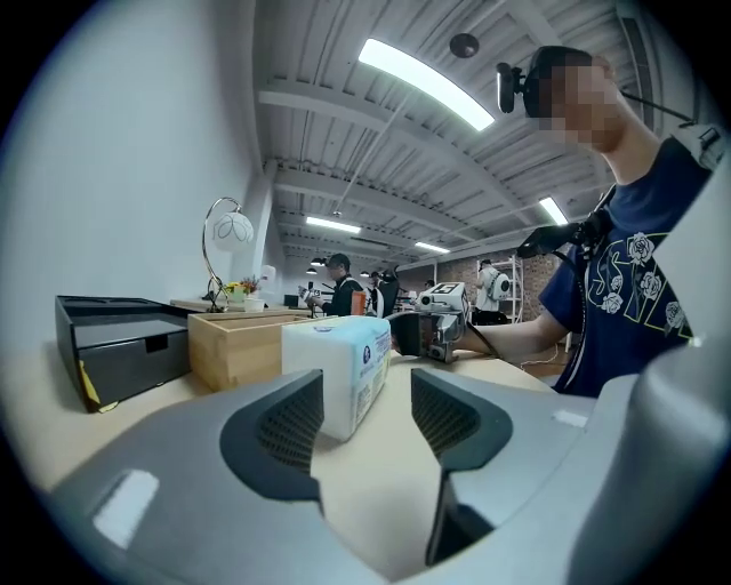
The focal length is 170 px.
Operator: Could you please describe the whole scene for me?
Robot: A soft white and blue packet sits on a pale tabletop, with a light wooden box and a black box to its left. A person in a dark blue T-shirt with a flower design stands at the right, wearing a headset. Behind them is a large room with a white beamed ceiling, bright lights, a curved lamp and several other people.
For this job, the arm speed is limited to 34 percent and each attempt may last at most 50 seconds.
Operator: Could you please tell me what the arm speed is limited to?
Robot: 34 percent
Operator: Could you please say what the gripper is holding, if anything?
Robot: Nothing; its jaws look open
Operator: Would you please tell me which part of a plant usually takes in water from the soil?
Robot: The roots usually take in water from the soil.
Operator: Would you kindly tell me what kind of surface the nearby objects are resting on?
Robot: They are resting on a pale, light wood-coloured tabletop.
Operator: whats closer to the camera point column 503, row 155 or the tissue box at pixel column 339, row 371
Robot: the tissue box at pixel column 339, row 371
